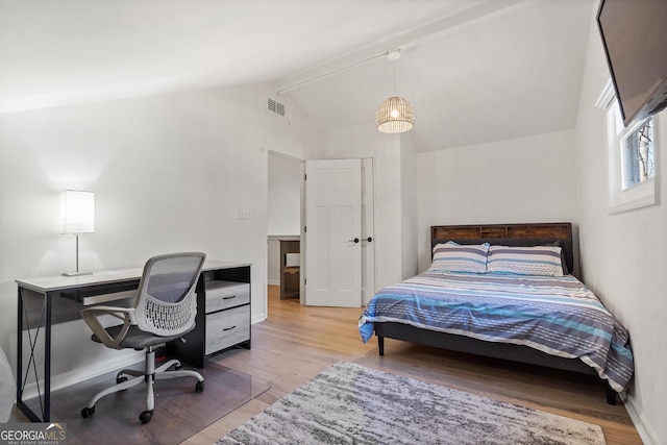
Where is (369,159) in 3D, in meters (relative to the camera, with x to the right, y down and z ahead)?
(0.49, -0.85, 4.44)

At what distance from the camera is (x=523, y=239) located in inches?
156

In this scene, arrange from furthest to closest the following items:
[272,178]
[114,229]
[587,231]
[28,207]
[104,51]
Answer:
1. [272,178]
2. [587,231]
3. [114,229]
4. [28,207]
5. [104,51]

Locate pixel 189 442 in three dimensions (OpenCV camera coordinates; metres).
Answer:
(-0.69, 1.05, 1.55)

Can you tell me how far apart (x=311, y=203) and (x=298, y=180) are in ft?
4.46

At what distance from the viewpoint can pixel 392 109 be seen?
9.77ft

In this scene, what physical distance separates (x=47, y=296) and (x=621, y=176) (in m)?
3.45

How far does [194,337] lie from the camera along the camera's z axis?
2.49 metres

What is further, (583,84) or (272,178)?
(272,178)

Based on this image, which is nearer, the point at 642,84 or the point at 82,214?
the point at 642,84

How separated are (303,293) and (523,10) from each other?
3.81 metres

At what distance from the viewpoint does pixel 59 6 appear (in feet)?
4.00

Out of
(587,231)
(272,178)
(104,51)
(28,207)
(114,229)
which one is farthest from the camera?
(272,178)

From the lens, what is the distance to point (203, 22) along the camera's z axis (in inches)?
68.8

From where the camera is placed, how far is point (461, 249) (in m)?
4.00

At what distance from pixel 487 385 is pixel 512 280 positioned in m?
1.31

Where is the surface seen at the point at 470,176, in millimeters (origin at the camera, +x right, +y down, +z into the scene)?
(1899, -635, 4500)

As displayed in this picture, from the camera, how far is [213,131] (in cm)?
317

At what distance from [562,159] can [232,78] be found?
387 cm

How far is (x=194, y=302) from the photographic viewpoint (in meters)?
2.08

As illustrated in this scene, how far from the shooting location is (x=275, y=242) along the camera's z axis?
584 centimetres

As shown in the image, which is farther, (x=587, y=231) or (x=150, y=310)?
(x=587, y=231)

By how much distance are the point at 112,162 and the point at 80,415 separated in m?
1.65
